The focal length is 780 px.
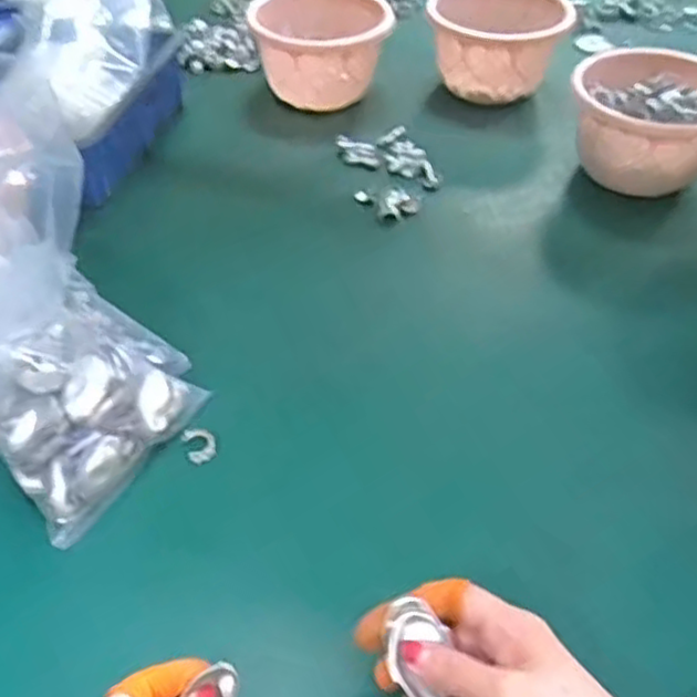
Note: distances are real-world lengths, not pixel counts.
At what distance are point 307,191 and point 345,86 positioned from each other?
17.7cm

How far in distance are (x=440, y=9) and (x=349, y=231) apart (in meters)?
0.303

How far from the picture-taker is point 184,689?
14.28 inches

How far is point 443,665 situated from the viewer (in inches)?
14.08

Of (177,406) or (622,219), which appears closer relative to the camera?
(177,406)

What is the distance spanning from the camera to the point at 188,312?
59.3cm

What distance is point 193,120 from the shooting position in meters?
0.830

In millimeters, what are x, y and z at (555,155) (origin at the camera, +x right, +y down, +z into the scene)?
(216, -201, 832)

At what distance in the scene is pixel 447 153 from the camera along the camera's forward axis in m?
0.794

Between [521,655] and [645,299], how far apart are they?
1.237ft

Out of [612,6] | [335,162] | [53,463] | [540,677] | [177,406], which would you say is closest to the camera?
[540,677]

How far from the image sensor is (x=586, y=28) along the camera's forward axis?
1022 millimetres

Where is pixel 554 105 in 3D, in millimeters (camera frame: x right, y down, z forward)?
(229, -270, 890)

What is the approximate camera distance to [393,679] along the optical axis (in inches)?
14.31

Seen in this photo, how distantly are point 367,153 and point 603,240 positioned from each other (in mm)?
244

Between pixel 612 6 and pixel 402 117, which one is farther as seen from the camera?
pixel 612 6

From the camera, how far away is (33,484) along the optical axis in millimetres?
464

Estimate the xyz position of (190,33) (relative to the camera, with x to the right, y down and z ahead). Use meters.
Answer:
(-0.187, -0.371, 0.924)

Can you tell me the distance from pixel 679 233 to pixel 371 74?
1.185 ft

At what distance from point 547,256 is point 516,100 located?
0.261 meters

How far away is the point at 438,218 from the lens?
731 mm

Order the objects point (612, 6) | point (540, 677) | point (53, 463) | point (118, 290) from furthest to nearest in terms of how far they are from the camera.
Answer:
point (612, 6) > point (118, 290) > point (53, 463) > point (540, 677)

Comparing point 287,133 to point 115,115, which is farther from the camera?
point 287,133
